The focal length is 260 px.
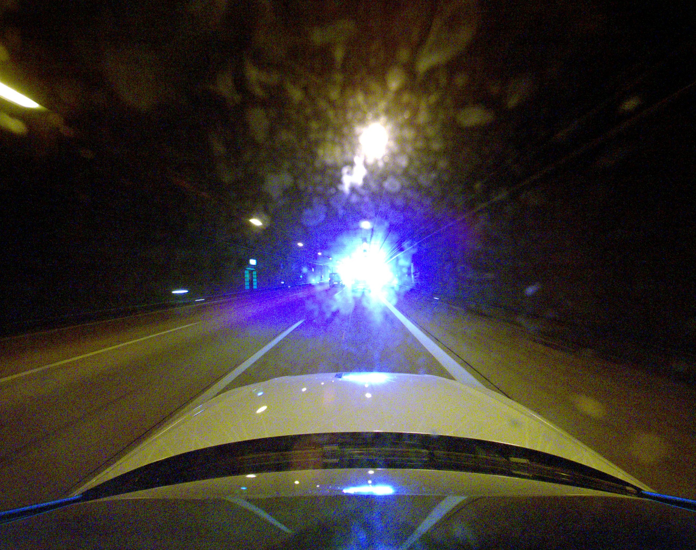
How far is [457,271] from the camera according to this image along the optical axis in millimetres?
13914

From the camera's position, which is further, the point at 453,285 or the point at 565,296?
the point at 453,285

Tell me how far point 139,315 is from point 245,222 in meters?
7.40

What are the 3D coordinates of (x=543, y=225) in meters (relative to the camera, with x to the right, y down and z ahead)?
(5.35, -1.32, 7.32)

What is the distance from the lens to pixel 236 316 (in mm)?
10325

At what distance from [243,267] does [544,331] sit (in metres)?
23.3

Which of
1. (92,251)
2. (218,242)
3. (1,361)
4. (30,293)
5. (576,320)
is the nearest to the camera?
(1,361)

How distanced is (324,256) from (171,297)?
29.8m

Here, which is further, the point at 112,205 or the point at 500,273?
the point at 112,205

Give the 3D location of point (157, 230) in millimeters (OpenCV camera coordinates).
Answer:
(-10611, -2299, 14153)

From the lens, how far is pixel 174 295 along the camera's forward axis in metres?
15.2

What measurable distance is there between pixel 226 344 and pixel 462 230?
11570 mm

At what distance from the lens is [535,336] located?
637 centimetres

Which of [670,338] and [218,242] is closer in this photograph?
[670,338]

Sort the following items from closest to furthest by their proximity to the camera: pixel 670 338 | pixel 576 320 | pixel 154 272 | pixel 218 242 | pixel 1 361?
pixel 670 338 → pixel 1 361 → pixel 576 320 → pixel 154 272 → pixel 218 242

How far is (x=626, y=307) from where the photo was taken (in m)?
5.16

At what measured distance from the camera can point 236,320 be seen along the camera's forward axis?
30.3ft

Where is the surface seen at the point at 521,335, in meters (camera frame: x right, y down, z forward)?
(4.23, 1.53, 6.51)

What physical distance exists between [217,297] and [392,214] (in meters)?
13.7

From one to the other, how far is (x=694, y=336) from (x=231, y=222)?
17.9 m

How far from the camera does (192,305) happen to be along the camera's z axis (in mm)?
14748

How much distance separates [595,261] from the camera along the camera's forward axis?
5768 millimetres

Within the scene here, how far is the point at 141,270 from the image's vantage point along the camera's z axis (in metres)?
13.0
